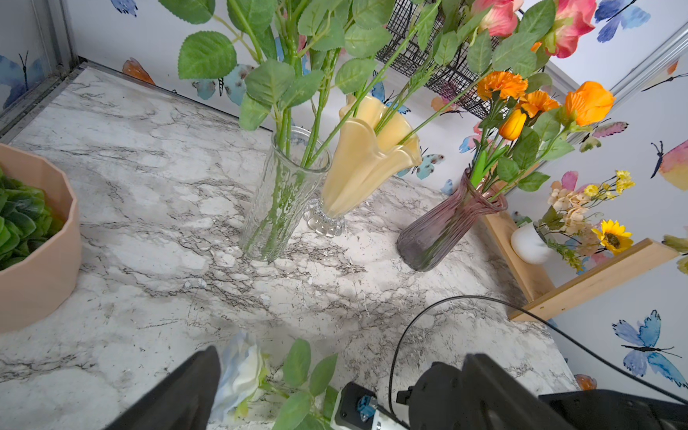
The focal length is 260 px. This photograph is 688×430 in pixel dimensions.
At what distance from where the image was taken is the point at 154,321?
12.06 inches

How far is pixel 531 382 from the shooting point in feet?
1.774

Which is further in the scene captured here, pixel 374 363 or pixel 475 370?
pixel 374 363

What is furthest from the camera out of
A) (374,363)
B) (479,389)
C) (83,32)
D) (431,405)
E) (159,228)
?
(83,32)

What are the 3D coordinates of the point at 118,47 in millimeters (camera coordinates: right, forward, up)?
(-428, 491, 298)

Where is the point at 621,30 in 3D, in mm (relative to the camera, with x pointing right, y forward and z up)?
(636, 616, 398)

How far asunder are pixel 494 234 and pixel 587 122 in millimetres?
317

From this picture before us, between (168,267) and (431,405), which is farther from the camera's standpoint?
(168,267)

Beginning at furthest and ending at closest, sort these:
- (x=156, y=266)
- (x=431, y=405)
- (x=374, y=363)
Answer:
1. (x=374, y=363)
2. (x=156, y=266)
3. (x=431, y=405)

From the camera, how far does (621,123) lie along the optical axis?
731 millimetres

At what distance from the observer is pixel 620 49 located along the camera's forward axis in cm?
64.7

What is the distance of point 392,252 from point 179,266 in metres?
0.399

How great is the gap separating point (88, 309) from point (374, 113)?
1.447ft

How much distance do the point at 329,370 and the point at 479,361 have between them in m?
0.303

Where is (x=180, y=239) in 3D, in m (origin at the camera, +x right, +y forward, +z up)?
(-0.236, 0.376, -0.034)

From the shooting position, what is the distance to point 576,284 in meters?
0.528

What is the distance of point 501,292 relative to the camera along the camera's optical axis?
0.682 meters

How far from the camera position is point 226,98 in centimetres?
58.3

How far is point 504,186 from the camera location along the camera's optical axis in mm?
476

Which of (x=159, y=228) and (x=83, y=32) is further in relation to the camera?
(x=83, y=32)

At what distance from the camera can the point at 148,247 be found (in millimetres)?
350

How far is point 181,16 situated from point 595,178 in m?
1.008

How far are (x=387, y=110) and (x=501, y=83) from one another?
0.175 metres
